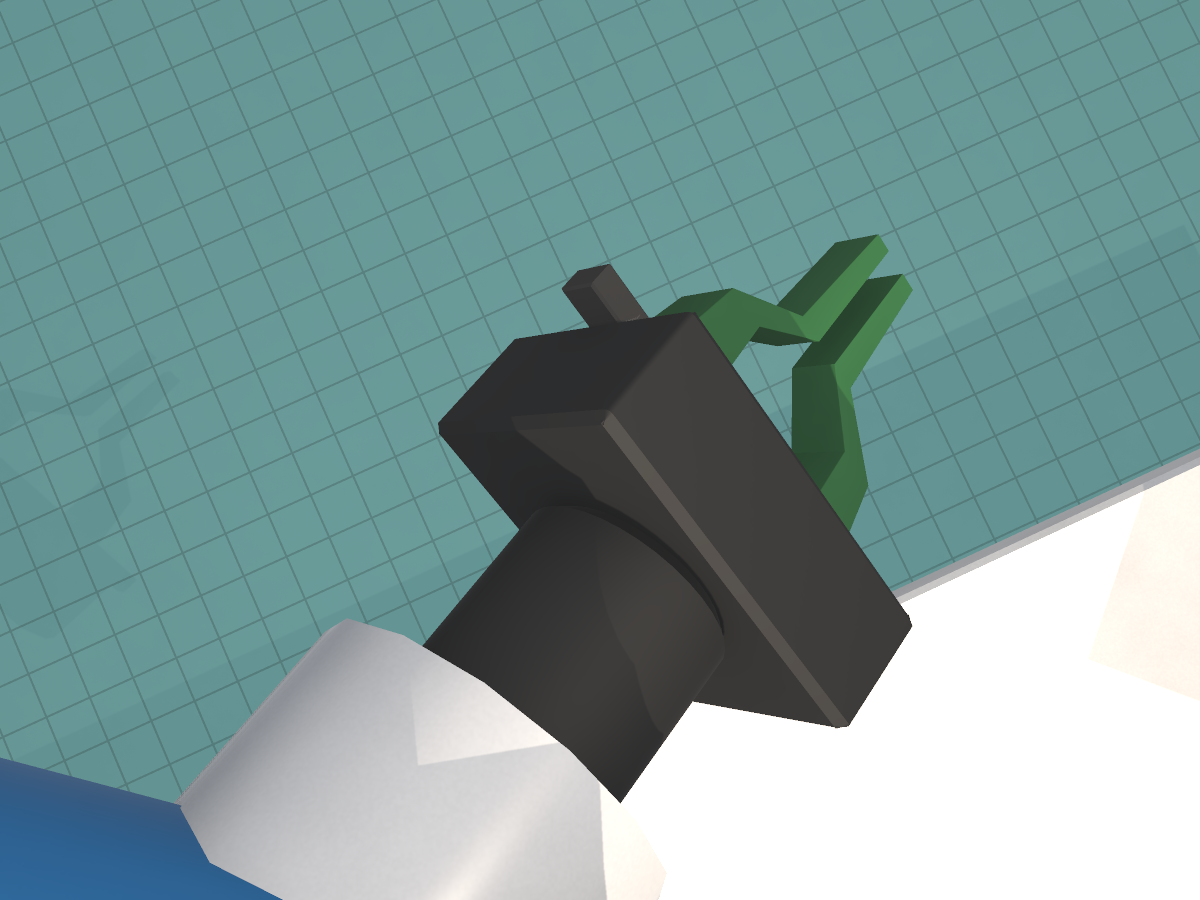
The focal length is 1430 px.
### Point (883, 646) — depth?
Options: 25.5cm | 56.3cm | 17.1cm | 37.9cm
25.5cm

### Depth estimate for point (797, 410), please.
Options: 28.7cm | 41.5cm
28.7cm

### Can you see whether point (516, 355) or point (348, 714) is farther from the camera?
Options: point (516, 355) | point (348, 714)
point (516, 355)

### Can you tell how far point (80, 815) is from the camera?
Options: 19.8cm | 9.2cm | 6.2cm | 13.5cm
19.8cm

